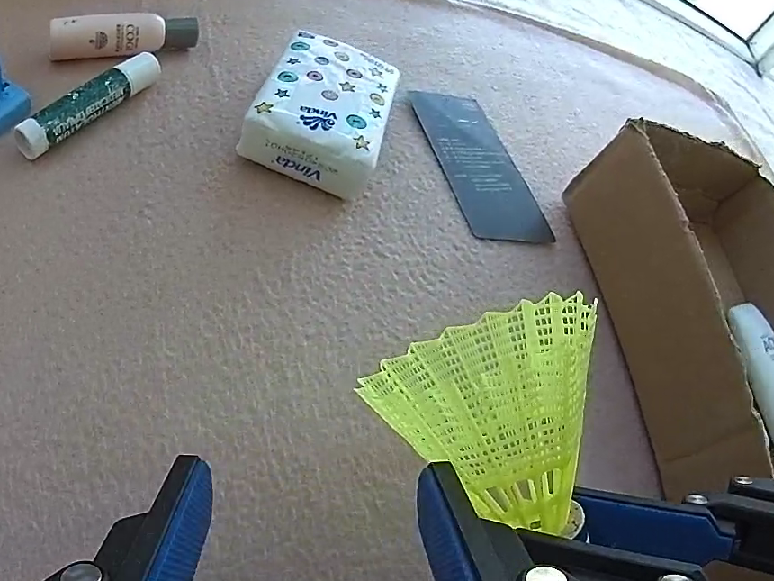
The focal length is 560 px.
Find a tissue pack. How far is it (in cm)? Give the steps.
Position in the image: (323, 113)
Edges: (261, 87), (383, 138)
Size in the image = √((383 - 261)² + (138 - 87)²) = 132 px
Physical size ≈ 5.2 cm
Depth = focal length × physical size / size in the image = 560 × 5.2 / 132 = 22.1 cm
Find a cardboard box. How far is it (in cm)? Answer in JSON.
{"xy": [710, 288], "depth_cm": 18.3}
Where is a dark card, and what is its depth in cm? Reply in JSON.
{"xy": [481, 167], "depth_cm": 26.2}
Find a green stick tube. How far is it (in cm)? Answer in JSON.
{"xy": [85, 108], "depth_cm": 19.5}
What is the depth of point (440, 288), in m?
0.22
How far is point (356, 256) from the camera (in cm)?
21.6
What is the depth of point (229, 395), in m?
0.18
